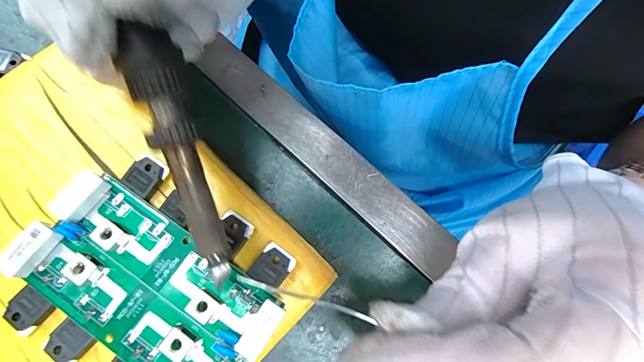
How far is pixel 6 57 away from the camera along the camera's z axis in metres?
0.20

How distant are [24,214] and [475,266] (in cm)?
19.3

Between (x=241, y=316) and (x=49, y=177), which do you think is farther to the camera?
(x=49, y=177)

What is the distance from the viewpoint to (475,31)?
0.17m

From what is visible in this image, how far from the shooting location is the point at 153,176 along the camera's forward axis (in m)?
0.17

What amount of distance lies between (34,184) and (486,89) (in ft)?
0.72

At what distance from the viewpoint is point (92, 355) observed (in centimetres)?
15.1

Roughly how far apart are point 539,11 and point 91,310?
0.22 meters

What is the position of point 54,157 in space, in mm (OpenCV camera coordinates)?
(-130, -12, 173)

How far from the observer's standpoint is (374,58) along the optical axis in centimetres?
27.6

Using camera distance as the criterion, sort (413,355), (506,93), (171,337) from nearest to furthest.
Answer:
(413,355) → (171,337) → (506,93)

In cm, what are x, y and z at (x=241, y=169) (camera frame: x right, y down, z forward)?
(-4.3, -0.6, 19.0)

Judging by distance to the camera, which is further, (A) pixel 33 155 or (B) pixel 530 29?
(A) pixel 33 155

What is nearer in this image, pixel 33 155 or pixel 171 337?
pixel 171 337

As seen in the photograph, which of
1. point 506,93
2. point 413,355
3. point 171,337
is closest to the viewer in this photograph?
point 413,355

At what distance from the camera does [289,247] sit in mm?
167

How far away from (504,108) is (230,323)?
6.28 inches

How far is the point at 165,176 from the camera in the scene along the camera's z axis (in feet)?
0.56

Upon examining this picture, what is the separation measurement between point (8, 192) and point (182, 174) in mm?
104

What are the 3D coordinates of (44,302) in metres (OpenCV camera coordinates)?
(-0.118, 0.052, 0.152)

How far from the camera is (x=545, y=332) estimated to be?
0.261 feet

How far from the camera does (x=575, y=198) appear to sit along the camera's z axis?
0.403 feet

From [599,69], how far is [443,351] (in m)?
0.15
